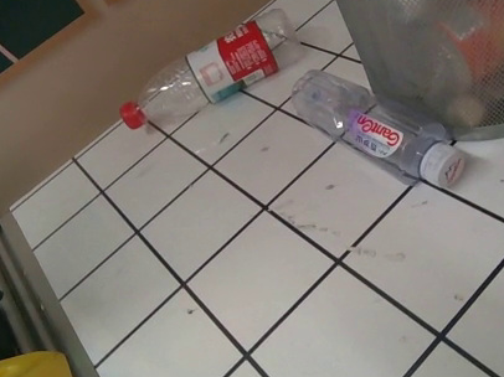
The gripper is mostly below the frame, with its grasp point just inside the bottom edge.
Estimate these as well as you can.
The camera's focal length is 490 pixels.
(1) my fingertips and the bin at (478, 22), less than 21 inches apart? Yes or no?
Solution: yes
